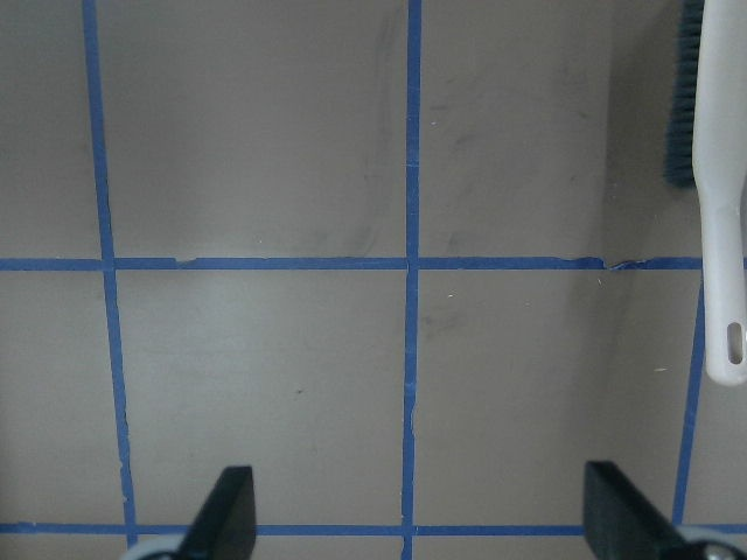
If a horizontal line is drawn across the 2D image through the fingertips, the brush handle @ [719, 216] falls above it.
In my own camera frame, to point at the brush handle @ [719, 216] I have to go up.
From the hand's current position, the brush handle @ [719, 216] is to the right.
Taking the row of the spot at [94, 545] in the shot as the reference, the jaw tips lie above it.
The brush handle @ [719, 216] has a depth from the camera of 36.7 centimeters.
